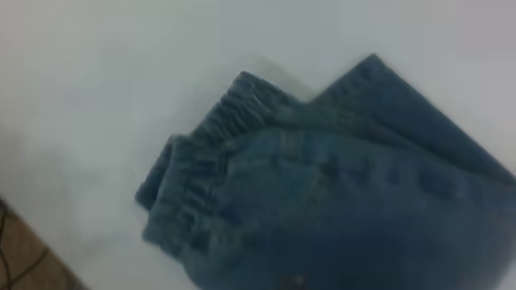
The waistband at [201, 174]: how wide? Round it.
Around 0.05 m across.
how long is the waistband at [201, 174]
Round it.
Looks like 0.10 m.
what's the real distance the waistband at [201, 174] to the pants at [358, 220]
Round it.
It's about 0.14 m.
